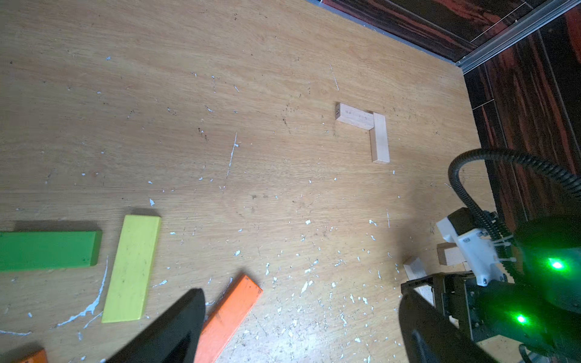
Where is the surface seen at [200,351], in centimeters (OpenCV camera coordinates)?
(-9.7, 15.8, 20.3)

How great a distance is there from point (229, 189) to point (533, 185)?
28.49 inches

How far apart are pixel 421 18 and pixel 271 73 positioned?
0.424 metres

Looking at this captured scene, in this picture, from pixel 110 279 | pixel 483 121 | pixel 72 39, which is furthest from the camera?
pixel 483 121

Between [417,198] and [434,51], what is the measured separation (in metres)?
0.452

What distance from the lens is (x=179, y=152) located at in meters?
0.243

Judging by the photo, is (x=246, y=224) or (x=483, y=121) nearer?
(x=246, y=224)

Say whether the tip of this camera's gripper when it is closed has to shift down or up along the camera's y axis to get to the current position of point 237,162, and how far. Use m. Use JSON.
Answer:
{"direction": "up", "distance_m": 0.076}

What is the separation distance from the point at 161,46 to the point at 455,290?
1.518ft

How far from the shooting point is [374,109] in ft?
1.347

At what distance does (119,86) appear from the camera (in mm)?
231

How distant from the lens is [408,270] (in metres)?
0.352

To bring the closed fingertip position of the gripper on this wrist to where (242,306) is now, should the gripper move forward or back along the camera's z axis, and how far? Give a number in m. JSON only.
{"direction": "forward", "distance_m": 0.131}

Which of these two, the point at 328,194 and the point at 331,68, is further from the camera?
the point at 331,68

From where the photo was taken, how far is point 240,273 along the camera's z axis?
24.5cm

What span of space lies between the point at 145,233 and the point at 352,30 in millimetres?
503

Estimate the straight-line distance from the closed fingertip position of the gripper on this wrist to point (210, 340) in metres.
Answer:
0.176

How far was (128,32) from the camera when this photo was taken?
246mm

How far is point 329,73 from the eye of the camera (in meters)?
0.377

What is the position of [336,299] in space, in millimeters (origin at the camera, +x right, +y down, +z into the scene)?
(55, 155, 290)

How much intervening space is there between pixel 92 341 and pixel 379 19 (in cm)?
67.8

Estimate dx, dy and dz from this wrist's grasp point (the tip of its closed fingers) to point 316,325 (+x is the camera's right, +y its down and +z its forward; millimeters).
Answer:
(26, 127, 176)

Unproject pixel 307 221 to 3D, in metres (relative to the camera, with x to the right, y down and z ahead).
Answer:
(0.015, 0.053, 0.296)

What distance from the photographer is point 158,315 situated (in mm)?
205

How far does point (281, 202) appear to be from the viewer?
28.5cm

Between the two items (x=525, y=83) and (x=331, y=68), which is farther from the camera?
(x=525, y=83)

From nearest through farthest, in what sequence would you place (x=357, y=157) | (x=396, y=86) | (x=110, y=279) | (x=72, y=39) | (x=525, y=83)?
(x=110, y=279) → (x=72, y=39) → (x=357, y=157) → (x=396, y=86) → (x=525, y=83)
